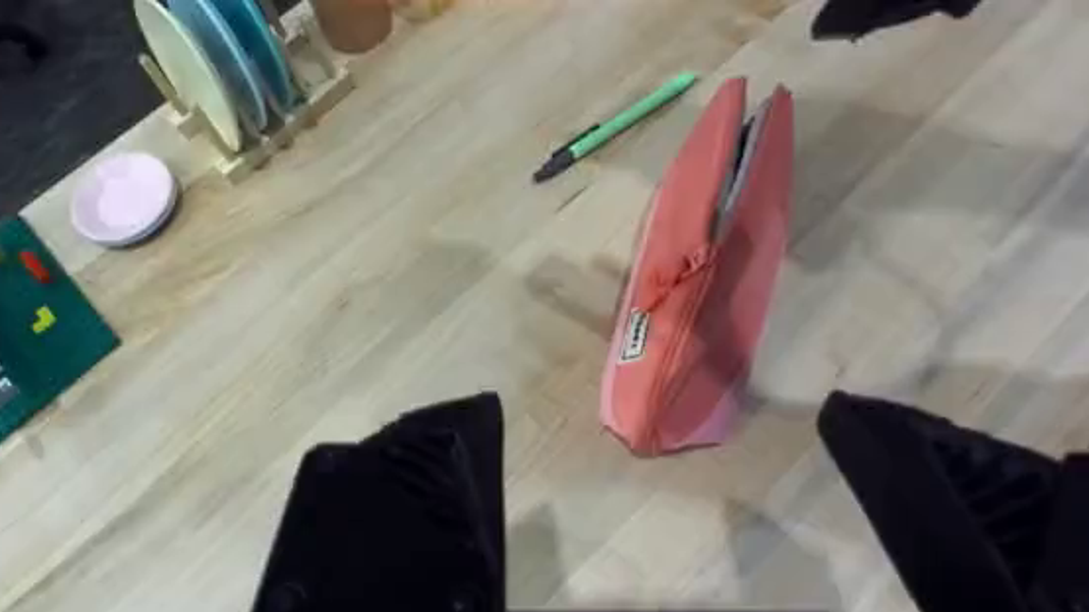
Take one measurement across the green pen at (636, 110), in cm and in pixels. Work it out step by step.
Physical size ≈ 14.3 cm
Opposite edges: (534, 176), (694, 73)
Size in pixels = √((694 - 534)² + (176 - 73)²) = 190 px
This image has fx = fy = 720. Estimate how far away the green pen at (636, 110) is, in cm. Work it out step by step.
Depth = focal length · physical size / size in pixels = 720 · 14.3 / 190 = 54.2 cm
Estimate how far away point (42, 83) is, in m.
1.850
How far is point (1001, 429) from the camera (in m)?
0.413
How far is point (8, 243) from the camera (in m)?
0.550
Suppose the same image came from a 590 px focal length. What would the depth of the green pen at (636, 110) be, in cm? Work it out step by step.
Depth = focal length · physical size / size in pixels = 590 · 14.3 / 190 = 44.4 cm
